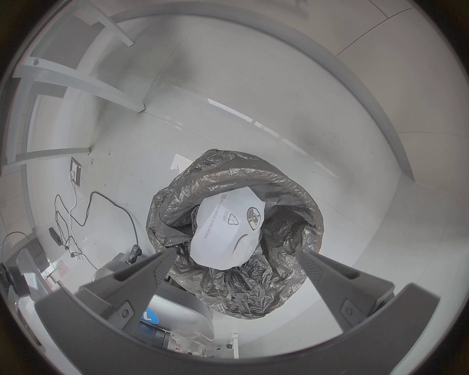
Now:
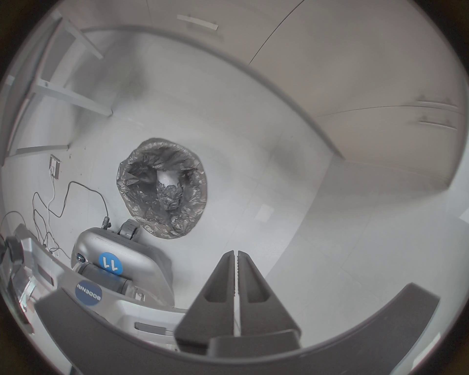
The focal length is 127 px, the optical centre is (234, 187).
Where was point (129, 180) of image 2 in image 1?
[170, 239]
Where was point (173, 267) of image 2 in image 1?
hidden
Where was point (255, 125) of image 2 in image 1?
[338, 135]
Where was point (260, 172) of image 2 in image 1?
[337, 197]
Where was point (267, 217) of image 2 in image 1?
[331, 250]
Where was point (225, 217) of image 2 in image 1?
hidden
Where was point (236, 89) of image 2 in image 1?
[314, 85]
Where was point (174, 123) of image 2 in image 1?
[234, 125]
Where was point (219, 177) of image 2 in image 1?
hidden
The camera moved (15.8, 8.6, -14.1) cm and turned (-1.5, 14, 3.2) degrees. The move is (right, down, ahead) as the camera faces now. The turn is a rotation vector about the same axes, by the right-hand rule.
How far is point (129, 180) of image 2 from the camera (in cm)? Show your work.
Match in image 1: (170, 239)
Lens distortion: too large to triangulate
Depth ~ 27.0 cm
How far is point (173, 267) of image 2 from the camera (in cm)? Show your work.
Match in image 1: hidden, so can't triangulate
Depth ~ 63.8 cm
